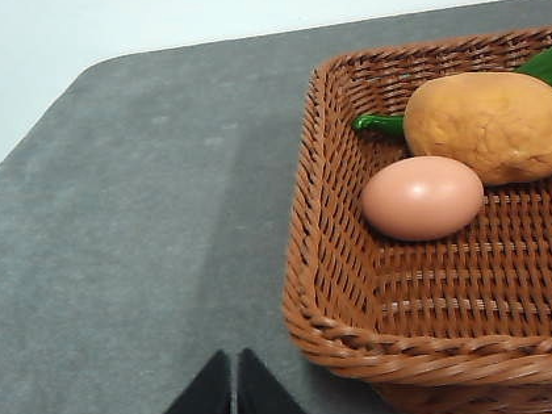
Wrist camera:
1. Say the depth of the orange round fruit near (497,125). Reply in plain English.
Somewhere near 32 centimetres.
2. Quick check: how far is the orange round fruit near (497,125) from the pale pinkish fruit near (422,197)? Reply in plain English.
~6 centimetres
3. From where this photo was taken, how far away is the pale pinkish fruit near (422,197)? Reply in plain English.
30 centimetres, roughly.
